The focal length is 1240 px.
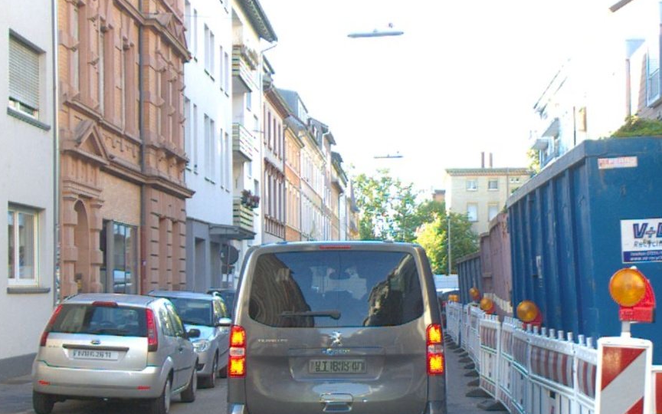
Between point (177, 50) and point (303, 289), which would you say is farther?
point (177, 50)

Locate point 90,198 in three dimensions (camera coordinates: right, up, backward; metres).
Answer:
(-4.98, 0.17, -26.03)

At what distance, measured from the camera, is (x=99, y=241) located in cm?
2631

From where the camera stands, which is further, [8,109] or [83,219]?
[83,219]

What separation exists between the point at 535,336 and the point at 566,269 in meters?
1.18

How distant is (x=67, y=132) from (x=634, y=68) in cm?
3544

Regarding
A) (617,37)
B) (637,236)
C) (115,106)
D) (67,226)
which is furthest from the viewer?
(617,37)

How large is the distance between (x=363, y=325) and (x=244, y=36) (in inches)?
1717

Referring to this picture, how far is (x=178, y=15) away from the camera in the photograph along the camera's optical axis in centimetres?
3496

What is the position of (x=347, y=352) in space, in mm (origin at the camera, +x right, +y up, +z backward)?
(127, -1087, -9670)

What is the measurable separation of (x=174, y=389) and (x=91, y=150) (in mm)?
10929

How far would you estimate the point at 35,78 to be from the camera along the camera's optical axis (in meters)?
23.3

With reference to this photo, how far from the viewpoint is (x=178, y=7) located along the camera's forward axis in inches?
1391

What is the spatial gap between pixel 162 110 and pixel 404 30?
24.1 ft

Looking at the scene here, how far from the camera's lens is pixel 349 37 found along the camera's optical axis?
1180 inches

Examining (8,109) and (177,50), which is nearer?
(8,109)

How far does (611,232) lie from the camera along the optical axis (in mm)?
8808

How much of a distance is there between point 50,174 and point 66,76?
6.79 feet

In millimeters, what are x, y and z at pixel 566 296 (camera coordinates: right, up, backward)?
(2063, -742, -10719)

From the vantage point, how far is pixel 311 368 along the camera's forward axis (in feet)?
31.6

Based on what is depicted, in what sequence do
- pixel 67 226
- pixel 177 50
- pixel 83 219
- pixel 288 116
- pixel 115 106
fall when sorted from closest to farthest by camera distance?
1. pixel 67 226
2. pixel 83 219
3. pixel 115 106
4. pixel 177 50
5. pixel 288 116

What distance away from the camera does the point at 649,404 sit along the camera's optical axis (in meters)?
6.79

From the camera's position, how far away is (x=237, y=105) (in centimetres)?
5215
